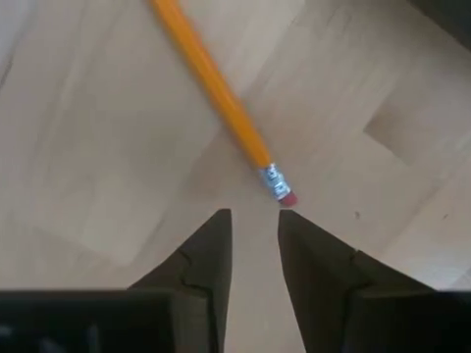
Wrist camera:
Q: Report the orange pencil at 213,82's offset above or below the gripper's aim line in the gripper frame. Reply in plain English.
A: Move 1.9 in up.
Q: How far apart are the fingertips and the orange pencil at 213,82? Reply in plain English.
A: 2.0 in in a straight line.
